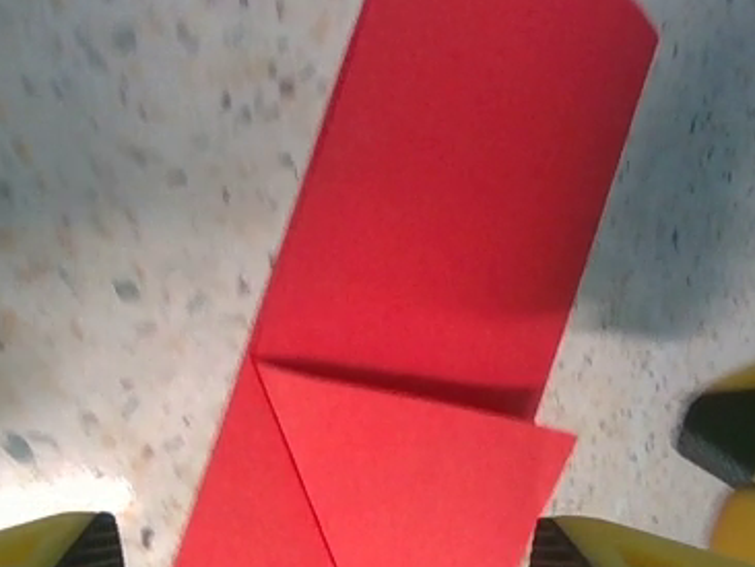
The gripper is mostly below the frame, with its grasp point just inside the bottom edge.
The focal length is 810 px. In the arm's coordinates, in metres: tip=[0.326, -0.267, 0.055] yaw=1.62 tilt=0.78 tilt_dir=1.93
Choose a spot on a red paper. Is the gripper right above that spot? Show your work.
Red paper: pixel (376, 491)
Spot straight below the gripper: (138, 430)
Error right in the image ≈ 0.053 m
Error up in the image ≈ -0.032 m
Image right, in the arm's axes = (cos(yaw), sin(yaw)) = (cos(1.62), sin(1.62)) = (-0.049, 0.999)
Image up, in the arm's axes = (-sin(yaw), cos(yaw)) = (-0.999, -0.049)
Move = error right × image right + error up × image up = 0.053 × (-0.049, 0.999) + (-0.032) × (-0.999, -0.049) = (0.029, 0.055) m
Target = tip + move = (0.326, -0.267) + (0.029, 0.055) = (0.355, -0.212) m
Distance to move = √(0.029² + 0.055²) = 0.062 m
Lined up (within 0.02 m)? 0.062 ≥ 0.02, so no
